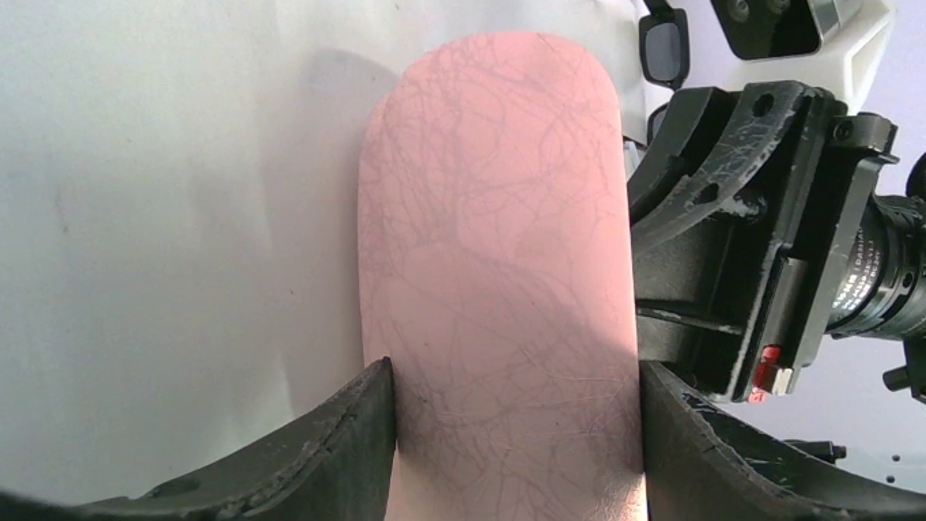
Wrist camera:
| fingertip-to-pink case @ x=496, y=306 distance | 1.0 inches |
